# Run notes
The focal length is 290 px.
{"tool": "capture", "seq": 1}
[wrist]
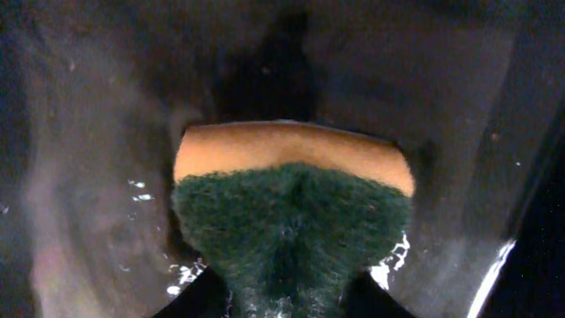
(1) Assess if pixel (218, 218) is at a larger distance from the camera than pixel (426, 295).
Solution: No
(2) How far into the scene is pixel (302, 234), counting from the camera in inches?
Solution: About 2.8 inches
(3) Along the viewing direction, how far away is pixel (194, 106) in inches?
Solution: About 3.1 inches
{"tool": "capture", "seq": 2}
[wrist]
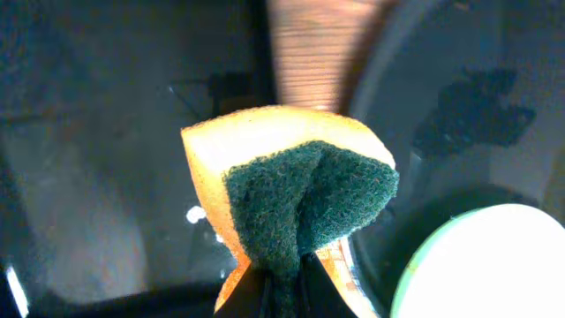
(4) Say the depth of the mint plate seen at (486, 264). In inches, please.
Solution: About 9.2 inches
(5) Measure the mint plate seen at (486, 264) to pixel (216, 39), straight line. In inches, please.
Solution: About 10.5 inches
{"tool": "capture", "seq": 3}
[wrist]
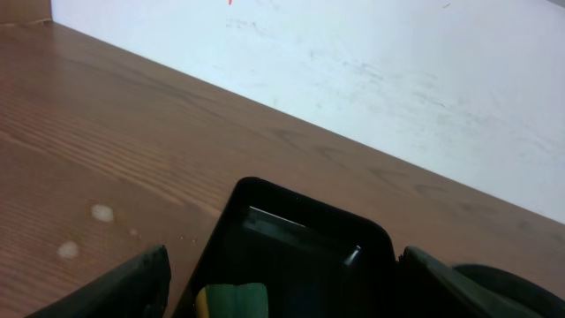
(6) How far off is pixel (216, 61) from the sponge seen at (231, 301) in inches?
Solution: About 17.6 inches
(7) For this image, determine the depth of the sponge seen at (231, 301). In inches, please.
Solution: About 8.7 inches
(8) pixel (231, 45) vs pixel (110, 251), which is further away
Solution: Pixel (231, 45)
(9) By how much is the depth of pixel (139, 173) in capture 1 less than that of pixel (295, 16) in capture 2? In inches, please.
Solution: 3.7 inches
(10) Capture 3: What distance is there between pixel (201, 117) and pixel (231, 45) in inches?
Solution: About 6.2 inches
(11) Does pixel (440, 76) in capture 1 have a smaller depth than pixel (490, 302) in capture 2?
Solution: Yes
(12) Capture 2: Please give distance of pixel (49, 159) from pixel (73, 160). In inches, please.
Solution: About 0.5 inches
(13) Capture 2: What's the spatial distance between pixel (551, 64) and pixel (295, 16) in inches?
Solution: About 7.9 inches
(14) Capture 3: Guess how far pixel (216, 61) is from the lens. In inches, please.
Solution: About 21.4 inches
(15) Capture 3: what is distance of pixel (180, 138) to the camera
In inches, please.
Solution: About 15.9 inches
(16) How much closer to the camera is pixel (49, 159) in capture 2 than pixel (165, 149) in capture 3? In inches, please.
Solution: 8.1 inches
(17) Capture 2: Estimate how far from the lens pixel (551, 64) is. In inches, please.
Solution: About 8.5 inches
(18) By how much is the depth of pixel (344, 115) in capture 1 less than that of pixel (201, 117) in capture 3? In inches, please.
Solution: 15.1 inches
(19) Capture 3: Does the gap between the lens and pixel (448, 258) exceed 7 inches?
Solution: Yes
